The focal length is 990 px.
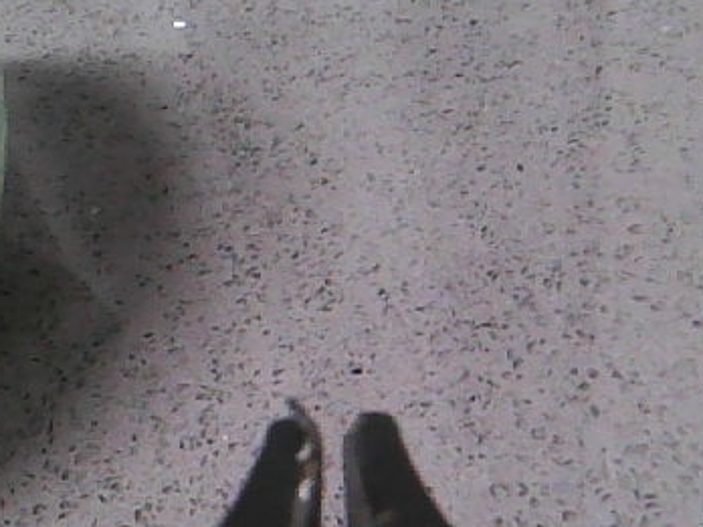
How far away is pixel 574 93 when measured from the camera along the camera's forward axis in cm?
31.6

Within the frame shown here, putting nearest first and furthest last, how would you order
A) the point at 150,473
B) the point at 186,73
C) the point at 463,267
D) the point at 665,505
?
the point at 665,505 < the point at 150,473 < the point at 463,267 < the point at 186,73

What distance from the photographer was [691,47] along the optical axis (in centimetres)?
32.3

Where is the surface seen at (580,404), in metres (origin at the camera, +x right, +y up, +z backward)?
(0.054, -0.033, -0.238)

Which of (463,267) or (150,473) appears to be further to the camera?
(463,267)

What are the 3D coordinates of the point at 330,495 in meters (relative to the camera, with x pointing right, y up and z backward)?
(-0.002, -0.022, -0.093)

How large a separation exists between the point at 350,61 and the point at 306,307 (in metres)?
0.113

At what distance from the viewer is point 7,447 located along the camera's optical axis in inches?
9.81

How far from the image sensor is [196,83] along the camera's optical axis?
1.137ft

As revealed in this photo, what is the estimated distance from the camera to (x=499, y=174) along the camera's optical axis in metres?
0.295

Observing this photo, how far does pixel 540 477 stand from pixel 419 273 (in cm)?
6.9

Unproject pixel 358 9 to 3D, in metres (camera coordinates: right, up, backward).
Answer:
(0.003, 0.095, -0.365)

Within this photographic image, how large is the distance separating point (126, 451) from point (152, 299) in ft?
0.162

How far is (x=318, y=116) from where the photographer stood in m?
0.325

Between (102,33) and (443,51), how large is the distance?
0.442 ft

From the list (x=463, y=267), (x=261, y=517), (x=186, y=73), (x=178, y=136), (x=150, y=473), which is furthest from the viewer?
(x=186, y=73)

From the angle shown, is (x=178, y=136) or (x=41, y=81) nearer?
(x=178, y=136)

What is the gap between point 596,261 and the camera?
0.875 ft

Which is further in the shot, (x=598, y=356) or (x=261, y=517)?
(x=598, y=356)

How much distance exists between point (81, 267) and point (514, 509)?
144mm

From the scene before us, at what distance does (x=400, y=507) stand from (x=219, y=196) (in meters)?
0.223

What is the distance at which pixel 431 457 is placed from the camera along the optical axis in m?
0.233

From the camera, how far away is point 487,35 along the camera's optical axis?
344 millimetres
